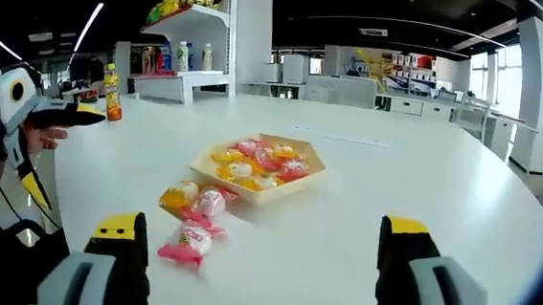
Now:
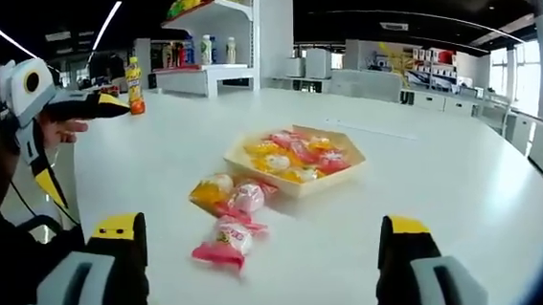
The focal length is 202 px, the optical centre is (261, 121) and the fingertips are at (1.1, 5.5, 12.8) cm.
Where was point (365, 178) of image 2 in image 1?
[327, 186]
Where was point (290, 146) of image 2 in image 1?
[254, 155]
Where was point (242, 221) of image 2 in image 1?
[203, 225]
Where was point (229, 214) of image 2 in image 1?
[192, 218]
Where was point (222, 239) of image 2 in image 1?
[183, 240]
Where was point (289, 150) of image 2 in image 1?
[253, 158]
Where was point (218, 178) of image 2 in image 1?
[184, 185]
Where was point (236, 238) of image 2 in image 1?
[195, 239]
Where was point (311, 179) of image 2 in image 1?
[270, 186]
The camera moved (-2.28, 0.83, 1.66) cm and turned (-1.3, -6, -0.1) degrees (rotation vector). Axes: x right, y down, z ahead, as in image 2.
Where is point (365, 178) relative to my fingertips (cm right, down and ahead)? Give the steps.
Same point in image 1: (327, 186)
Lens distortion: too large to triangulate
Depth: about 26.2 cm
Right of the camera: about 15.3 cm
Down from the camera: about 8.5 cm
Offset = (right, down, depth) - fingertips = (15.3, 8.5, 26.2) - (1.1, 5.5, 12.8) = (14.2, 3.0, 13.4) cm
Between the fingers? no
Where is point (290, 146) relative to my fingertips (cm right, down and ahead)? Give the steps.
Same point in image 1: (254, 155)
Lens distortion: small
Corrected for the turn = (254, 155) rotated by (1.3, 6, 0.1) degrees = (275, 150)
Parallax in x = 275 - 290 = -15 px
Pixels from centre = 275 - 261 = 14 px
Depth = (focal length * move right - pixels from centre * move ahead) / parallax = (202 * (-2.28) - 14 * 1.66) / (-15) = (-460.56 - 23.24) / (-15) = -483.8 / (-15) = 32.3 cm
Right of the camera = (x - centre x) * depth / focal length = (290 - 261) * 32.3 / 202 = 4.6 cm
Down from the camera = (y - centre y) * depth / focal length = (146 - 121) * 32.3 / 202 = 4.0 cm
Offset = (right, down, depth) - fingertips = (4.6, 4.0, 32.3) - (1.1, 5.5, 12.8) = (3.5, -1.5, 19.5) cm
Between the fingers? no
